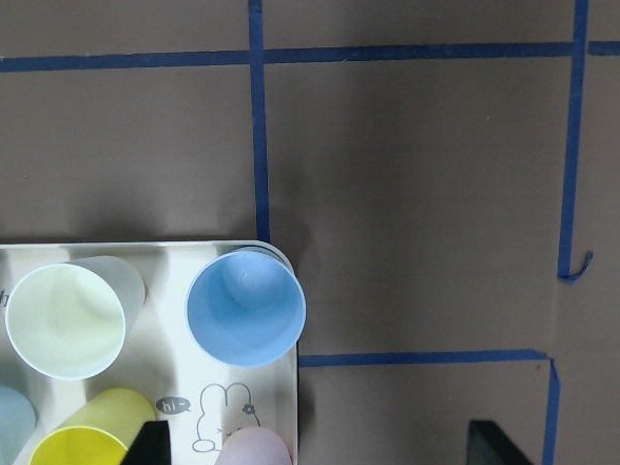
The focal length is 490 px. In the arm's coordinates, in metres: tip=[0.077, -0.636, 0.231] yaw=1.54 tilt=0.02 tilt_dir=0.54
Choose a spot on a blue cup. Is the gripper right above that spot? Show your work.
Blue cup: at (246, 303)
Going straight down, the gripper lands at: (303, 313)
Offset right in the image ≈ -0.043 m
Offset up in the image ≈ -0.010 m, ignoring height (the point only appears above the landing spot because of the viewpoint)
Image right, in the arm's axes = (cos(yaw), sin(yaw)) = (cos(1.54), sin(1.54)) = (0.031, 1.000)
Image up, in the arm's axes = (-sin(yaw), cos(yaw)) = (-1.000, 0.031)
Move = offset right × image right + offset up × image up = -0.043 × (0.031, 1.000) + (-0.010) × (-1.000, 0.031) = (0.009, -0.043) m
Goal = tip + move = (0.077, -0.636) + (0.009, -0.043) = (0.086, -0.679) m
Distance to move = √(0.009² + (-0.043)²) = 0.044 m
Lined up (within 0.02 m)? 0.044 ≥ 0.02, so no
